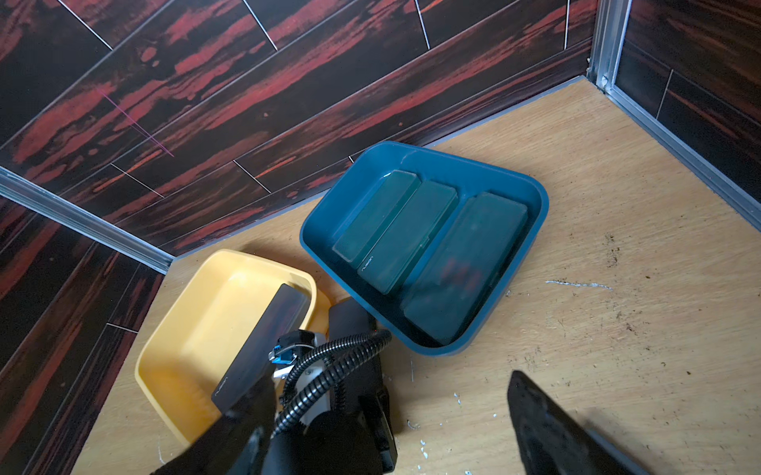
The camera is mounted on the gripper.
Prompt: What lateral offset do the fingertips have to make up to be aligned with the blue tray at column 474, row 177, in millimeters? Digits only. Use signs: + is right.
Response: 126

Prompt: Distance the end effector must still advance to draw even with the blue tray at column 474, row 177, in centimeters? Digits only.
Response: 33.2

